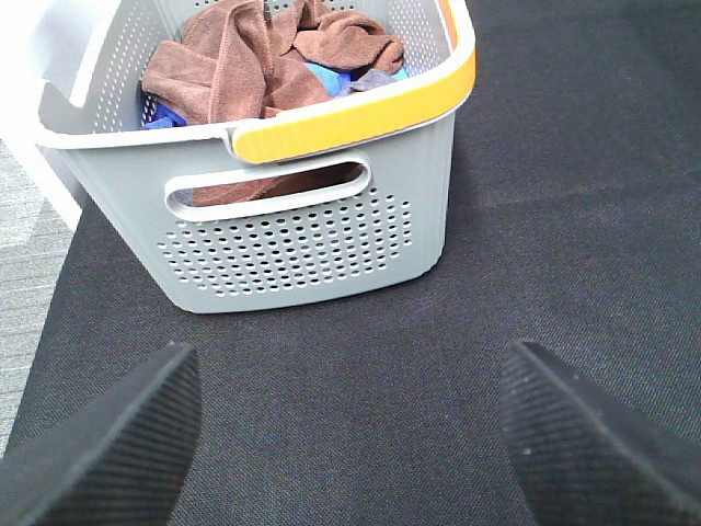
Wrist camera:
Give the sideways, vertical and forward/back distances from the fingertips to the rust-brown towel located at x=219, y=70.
Left by 0.093 metres, up by 0.045 metres and forward by 0.332 metres.
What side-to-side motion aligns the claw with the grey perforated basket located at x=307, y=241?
Left by 0.024 metres.
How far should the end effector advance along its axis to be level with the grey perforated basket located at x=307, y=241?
0.239 metres.
